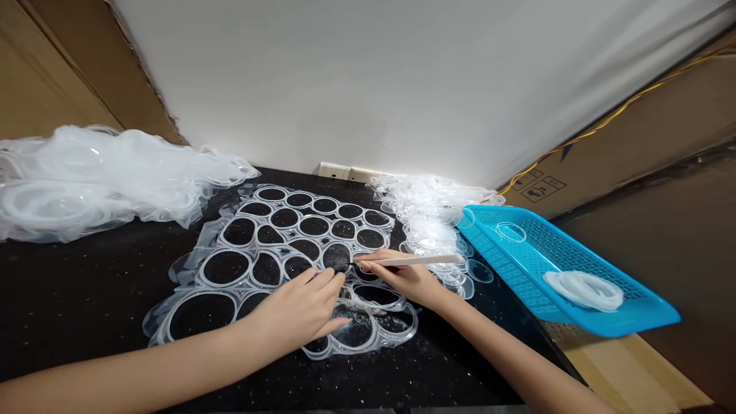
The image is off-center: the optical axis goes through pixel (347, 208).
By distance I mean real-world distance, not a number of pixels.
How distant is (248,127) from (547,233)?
738mm

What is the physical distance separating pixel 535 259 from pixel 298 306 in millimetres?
485

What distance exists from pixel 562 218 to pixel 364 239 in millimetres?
442

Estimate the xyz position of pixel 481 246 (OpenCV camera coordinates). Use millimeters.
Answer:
(264, 100, 353)

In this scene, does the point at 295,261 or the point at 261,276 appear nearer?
the point at 261,276

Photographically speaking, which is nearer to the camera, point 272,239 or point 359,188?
point 272,239

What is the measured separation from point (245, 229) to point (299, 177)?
0.229m

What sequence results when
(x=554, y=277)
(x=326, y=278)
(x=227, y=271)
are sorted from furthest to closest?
(x=554, y=277)
(x=227, y=271)
(x=326, y=278)

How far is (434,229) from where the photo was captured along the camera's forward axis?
14.68 inches

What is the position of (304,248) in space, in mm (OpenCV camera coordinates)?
(-71, 90, 297)

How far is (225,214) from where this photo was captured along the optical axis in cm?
32.2

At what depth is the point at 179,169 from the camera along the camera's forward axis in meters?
0.314

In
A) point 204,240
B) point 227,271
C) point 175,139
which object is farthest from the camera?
point 175,139

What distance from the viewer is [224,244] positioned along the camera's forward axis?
26.7 cm

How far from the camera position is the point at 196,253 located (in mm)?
257

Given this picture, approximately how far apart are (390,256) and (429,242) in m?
0.154

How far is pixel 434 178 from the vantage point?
478mm

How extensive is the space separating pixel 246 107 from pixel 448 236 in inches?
22.07

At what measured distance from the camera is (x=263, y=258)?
27.1cm

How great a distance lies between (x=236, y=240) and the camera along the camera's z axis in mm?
285

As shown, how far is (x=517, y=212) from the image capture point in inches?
16.89

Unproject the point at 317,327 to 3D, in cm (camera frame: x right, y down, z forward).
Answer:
(-2.9, 15.7, 17.8)

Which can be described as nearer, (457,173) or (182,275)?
(182,275)
